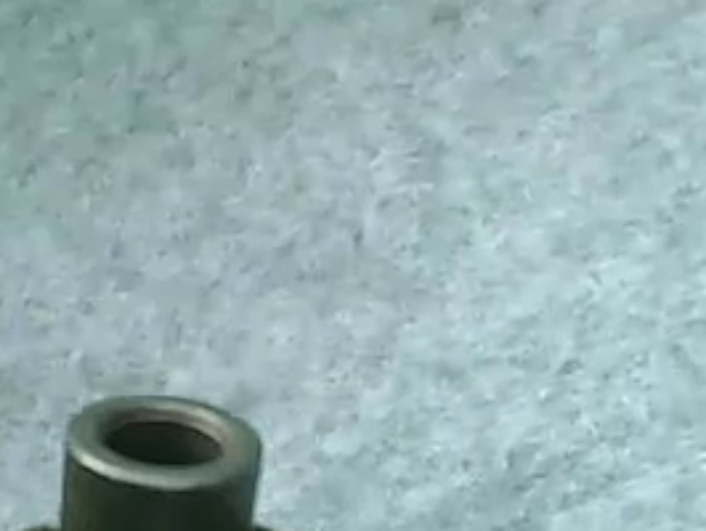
Q: Which is closer to the camera if you compare the dark sleeve @ x=157, y=492 and the surface at x=274, y=173? Answer in a sentence.
A: The dark sleeve @ x=157, y=492 is nearer.
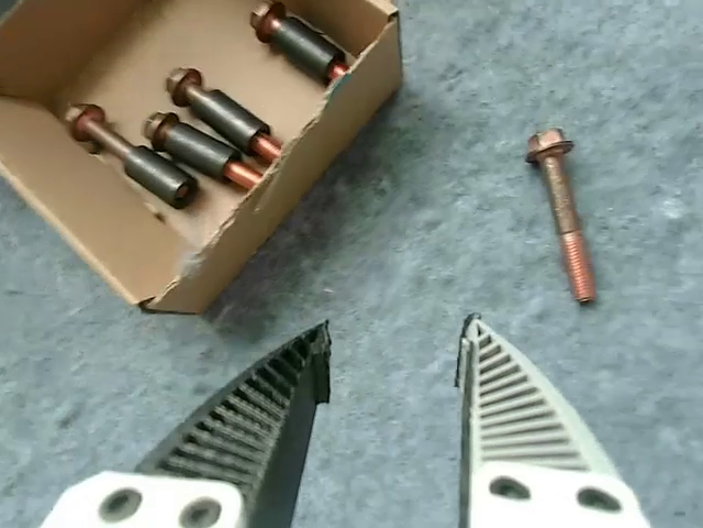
Q: Which is closer to the camera if you compare the surface at x=13, y=403 and the cardboard box @ x=274, y=197? Answer in a sentence.
A: The cardboard box @ x=274, y=197 is nearer.
